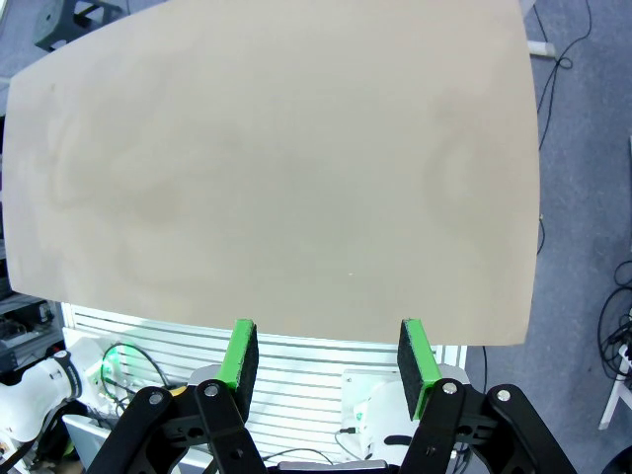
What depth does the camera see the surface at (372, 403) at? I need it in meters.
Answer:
That's 0.632 meters.
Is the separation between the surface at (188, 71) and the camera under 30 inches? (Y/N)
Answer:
Y.
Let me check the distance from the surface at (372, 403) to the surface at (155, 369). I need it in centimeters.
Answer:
It's about 53.3 centimeters.
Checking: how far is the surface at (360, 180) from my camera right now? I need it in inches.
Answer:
The depth is 19.4 inches.
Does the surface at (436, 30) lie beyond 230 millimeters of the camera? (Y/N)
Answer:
Y.
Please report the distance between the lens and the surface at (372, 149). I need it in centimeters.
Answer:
48.4 centimeters from the camera.
